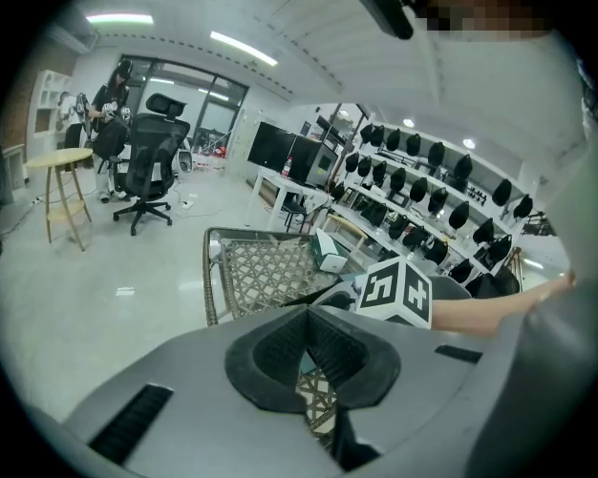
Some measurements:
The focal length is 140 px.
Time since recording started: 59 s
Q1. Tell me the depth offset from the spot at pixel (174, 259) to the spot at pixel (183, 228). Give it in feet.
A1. 1.1

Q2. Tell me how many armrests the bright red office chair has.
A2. The office chair in view is black, not bright red.

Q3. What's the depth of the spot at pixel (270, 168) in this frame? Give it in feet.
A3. 4.9

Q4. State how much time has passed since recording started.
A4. 59 s have passed since recording started.

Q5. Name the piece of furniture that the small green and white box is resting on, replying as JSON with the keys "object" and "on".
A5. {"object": "green and white box", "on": "woven-top table"}

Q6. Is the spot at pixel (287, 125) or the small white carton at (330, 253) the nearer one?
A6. small white carton at (330, 253)

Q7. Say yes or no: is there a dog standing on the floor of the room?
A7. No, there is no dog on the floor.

